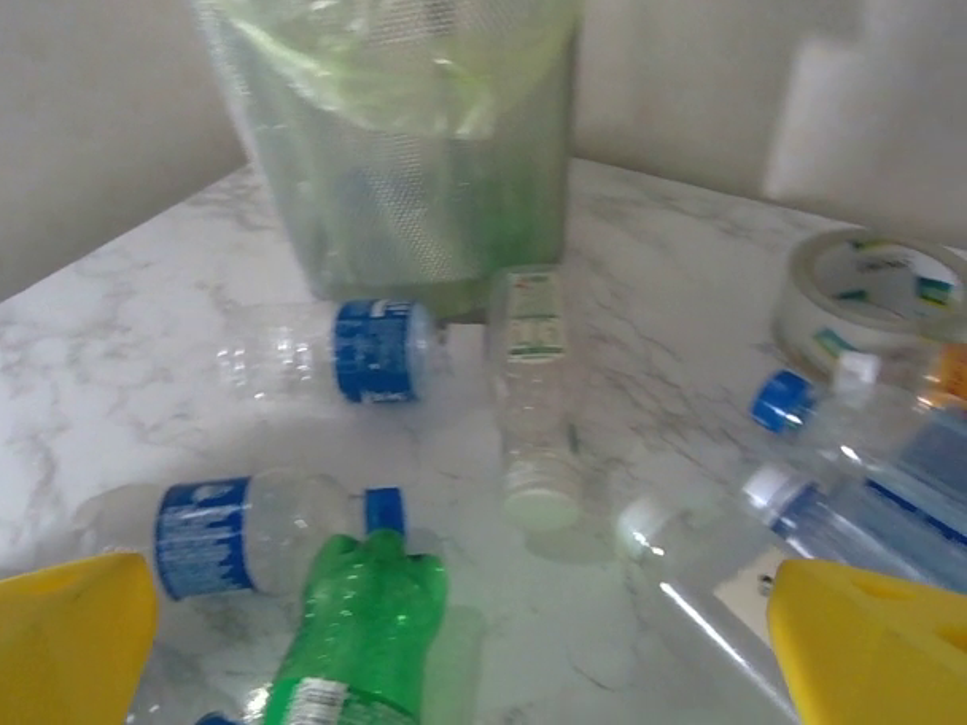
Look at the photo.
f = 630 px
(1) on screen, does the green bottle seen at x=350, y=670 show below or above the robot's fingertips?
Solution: below
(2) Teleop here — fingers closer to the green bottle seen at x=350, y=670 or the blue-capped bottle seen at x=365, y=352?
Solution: green bottle
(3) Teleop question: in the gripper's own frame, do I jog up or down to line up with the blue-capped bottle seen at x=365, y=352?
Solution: down
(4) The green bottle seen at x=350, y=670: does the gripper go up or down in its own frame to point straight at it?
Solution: down
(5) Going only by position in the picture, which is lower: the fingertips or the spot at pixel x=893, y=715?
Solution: the spot at pixel x=893, y=715
